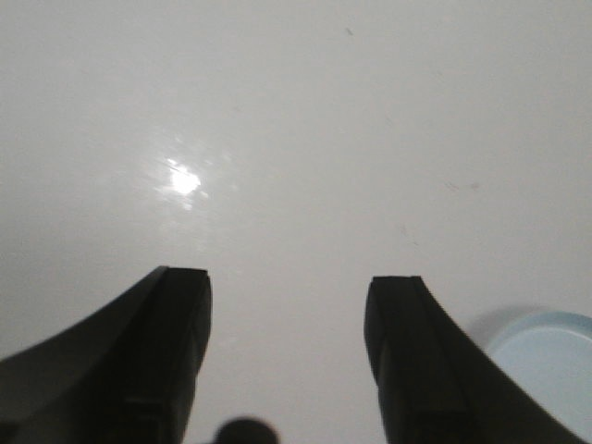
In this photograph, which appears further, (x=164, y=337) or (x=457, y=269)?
(x=457, y=269)

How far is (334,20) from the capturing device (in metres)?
0.538

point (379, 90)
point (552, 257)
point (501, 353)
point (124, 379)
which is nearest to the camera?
point (124, 379)

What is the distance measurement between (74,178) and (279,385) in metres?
0.282

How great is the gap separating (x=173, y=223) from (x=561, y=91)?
45.0 cm

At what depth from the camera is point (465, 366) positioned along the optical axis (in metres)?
0.081

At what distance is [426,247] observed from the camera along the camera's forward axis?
17.46 inches

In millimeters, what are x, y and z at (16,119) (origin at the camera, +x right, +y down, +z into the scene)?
(-292, -85, 476)

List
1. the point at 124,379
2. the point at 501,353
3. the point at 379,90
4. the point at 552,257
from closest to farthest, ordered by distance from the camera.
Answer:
the point at 124,379 → the point at 501,353 → the point at 552,257 → the point at 379,90

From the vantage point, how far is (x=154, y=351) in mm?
87

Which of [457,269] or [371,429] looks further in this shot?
[457,269]

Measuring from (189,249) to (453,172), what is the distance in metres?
0.280

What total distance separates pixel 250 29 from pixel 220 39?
0.037 meters

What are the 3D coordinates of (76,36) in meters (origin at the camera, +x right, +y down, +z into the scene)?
(-0.248, -0.185, 0.514)

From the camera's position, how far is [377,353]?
0.329 feet

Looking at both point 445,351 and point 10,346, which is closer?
point 445,351

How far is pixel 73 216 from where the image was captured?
441 millimetres

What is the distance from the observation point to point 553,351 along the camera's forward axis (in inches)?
16.24

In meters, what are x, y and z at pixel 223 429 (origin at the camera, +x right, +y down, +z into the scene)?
(-0.061, 0.190, 0.380)

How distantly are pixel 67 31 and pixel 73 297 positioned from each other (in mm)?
302

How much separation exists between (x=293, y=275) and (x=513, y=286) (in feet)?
0.685

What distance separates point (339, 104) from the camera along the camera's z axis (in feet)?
1.633

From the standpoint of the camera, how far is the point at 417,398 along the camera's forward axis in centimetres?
7.5
